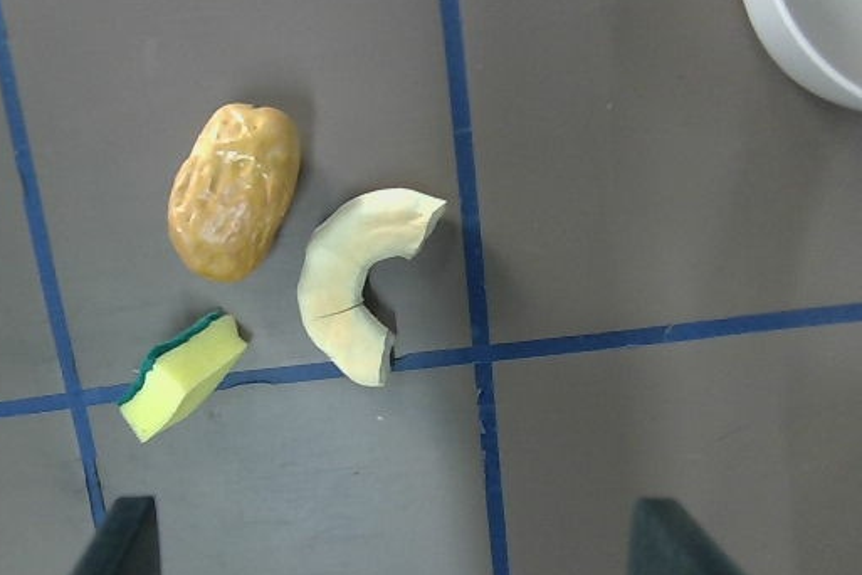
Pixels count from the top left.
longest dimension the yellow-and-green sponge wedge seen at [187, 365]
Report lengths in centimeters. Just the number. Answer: 7.5
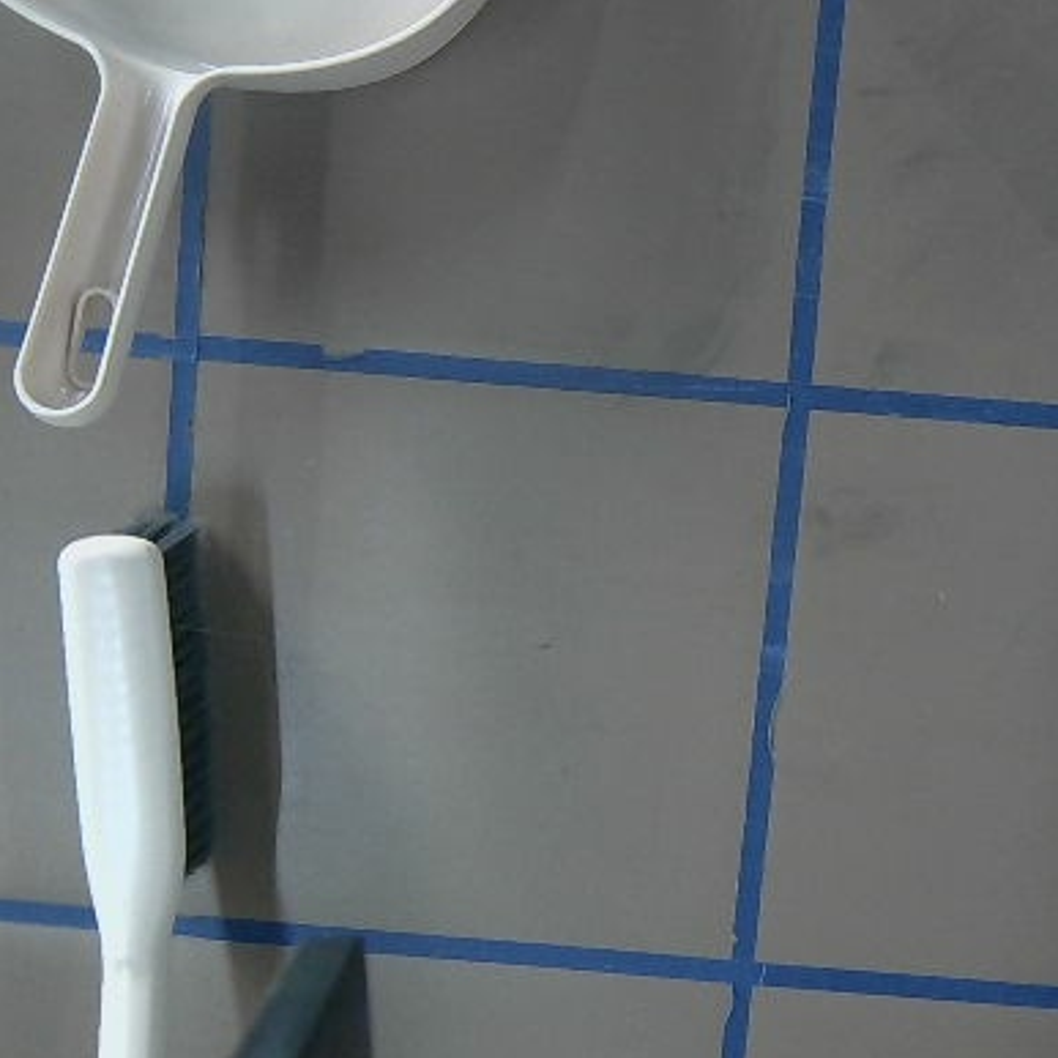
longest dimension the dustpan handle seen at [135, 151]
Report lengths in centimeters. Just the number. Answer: 13.1
